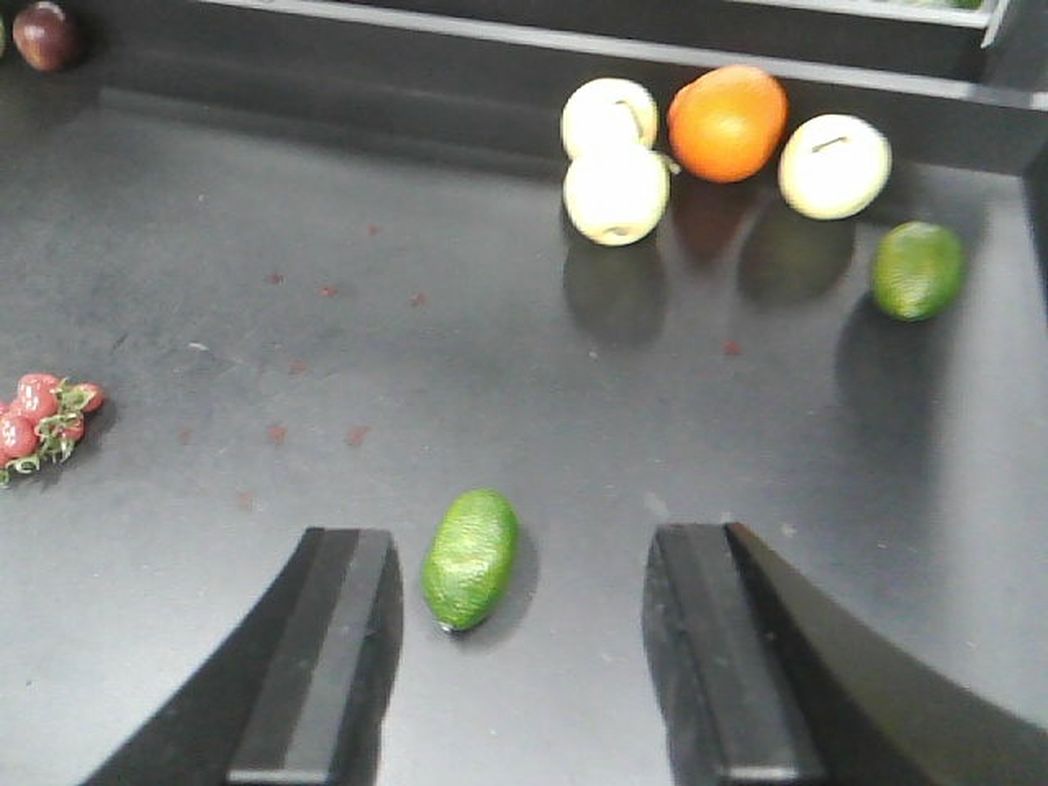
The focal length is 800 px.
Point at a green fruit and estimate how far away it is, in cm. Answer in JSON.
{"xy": [467, 565], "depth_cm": 44.8}
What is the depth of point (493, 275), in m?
0.66
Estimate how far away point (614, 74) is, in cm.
75.1
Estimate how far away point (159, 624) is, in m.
0.48
